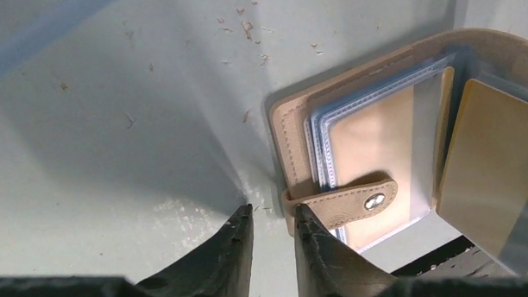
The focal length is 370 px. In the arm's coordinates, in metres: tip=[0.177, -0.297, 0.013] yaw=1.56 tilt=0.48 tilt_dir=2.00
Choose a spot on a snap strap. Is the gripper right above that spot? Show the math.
Snap strap: pixel (347, 202)
Where the gripper would land: (265, 204)
Offset right in the image ≈ 0.031 m
Offset up in the image ≈ -0.001 m
Image right, in the arm's axes = (cos(yaw), sin(yaw)) = (cos(1.56), sin(1.56)) = (0.011, 1.000)
Image up, in the arm's axes = (-sin(yaw), cos(yaw)) = (-1.000, 0.011)
Move = offset right × image right + offset up × image up = 0.031 × (0.011, 1.000) + (-0.001) × (-1.000, 0.011) = (0.001, 0.031) m
Goal = tip + move = (0.177, -0.297) + (0.001, 0.031) = (0.178, -0.266) m
Distance to move = √(0.001² + 0.031²) = 0.031 m
Lined up (within 0.02 m)? 0.031 ≥ 0.02, so no
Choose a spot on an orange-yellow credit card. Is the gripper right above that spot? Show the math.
Orange-yellow credit card: pixel (502, 173)
Where the gripper would land: (265, 204)
Offset right in the image ≈ 0.083 m
Offset up in the image ≈ 0.016 m
Image right, in the arm's axes = (cos(yaw), sin(yaw)) = (cos(1.56), sin(1.56)) = (0.011, 1.000)
Image up, in the arm's axes = (-sin(yaw), cos(yaw)) = (-1.000, 0.011)
Move = offset right × image right + offset up × image up = 0.083 × (0.011, 1.000) + 0.016 × (-1.000, 0.011) = (-0.015, 0.083) m
Goal = tip + move = (0.177, -0.297) + (-0.015, 0.083) = (0.162, -0.214) m
Distance to move = √((-0.015)² + 0.083²) = 0.084 m
Lined up (within 0.02 m)? 0.084 ≥ 0.02, so no
